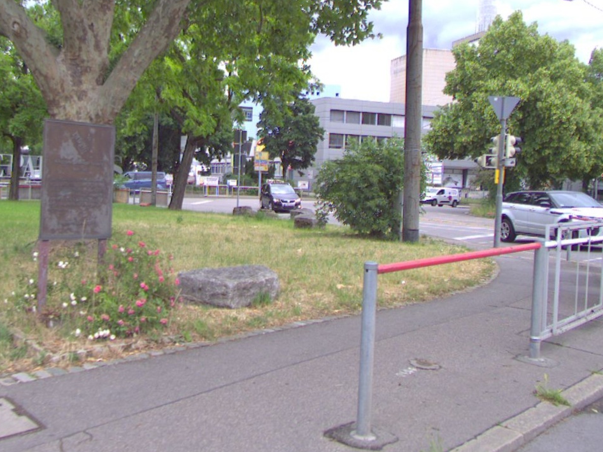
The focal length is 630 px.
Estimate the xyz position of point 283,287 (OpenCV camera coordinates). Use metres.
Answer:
(-0.24, 0.69, 7.57)

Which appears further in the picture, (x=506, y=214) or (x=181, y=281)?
(x=506, y=214)

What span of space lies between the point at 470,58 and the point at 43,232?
45389mm

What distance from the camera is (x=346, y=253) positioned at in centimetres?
1166

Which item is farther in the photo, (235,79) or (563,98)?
(563,98)

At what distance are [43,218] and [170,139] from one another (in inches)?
2050

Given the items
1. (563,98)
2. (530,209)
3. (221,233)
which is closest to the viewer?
(221,233)

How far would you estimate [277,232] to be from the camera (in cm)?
1764

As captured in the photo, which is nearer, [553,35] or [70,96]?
[70,96]

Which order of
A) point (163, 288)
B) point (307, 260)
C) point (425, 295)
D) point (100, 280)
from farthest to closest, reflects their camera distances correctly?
point (307, 260) > point (425, 295) > point (163, 288) > point (100, 280)

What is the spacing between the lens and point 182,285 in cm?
676

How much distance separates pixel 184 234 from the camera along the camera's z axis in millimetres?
15155

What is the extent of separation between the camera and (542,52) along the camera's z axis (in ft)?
157

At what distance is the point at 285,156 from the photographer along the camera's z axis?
212 ft

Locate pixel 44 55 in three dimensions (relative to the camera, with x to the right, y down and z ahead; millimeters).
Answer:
(-3633, -2338, 8429)

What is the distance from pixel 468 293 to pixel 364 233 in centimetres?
880

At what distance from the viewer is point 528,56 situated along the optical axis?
46.9m

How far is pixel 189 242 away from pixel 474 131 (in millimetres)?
36067

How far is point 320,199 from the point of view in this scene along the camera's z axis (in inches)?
707

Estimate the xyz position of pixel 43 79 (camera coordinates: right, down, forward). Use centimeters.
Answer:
(-370, -203, 854)

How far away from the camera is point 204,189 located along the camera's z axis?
189ft

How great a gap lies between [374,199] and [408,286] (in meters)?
8.20

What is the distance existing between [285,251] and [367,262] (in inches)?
70.8
